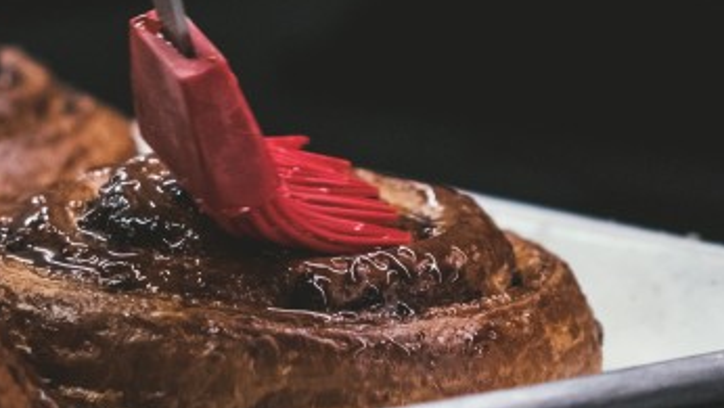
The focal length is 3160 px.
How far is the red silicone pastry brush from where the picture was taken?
In this image, the depth of the red silicone pastry brush is roughly 52.9 cm.

